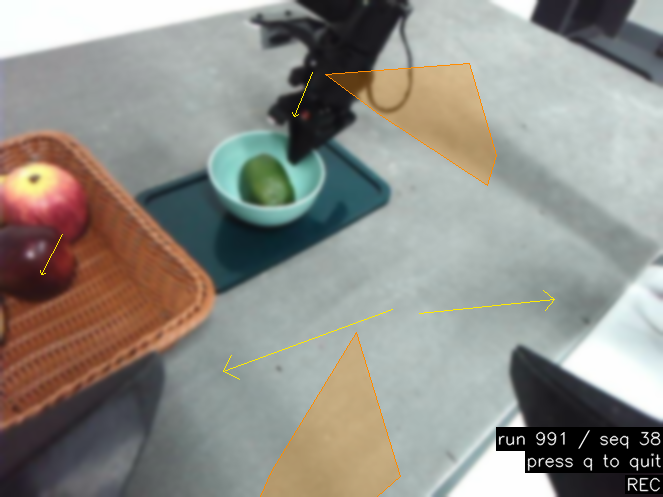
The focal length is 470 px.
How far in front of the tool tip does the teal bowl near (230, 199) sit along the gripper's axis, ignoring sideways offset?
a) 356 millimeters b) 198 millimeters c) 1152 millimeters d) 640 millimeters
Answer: a
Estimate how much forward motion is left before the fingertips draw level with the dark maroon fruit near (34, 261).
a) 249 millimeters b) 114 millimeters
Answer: a
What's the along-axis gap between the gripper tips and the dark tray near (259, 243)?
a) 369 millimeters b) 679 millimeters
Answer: a
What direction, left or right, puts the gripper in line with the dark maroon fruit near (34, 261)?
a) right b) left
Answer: b
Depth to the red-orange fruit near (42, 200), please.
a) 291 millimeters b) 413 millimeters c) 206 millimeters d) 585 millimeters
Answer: b
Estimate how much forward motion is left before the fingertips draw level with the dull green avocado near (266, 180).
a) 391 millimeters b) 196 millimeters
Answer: a
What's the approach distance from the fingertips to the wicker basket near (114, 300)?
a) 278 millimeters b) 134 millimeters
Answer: a
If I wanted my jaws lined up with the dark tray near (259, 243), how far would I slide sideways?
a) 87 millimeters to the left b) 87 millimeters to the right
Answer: a
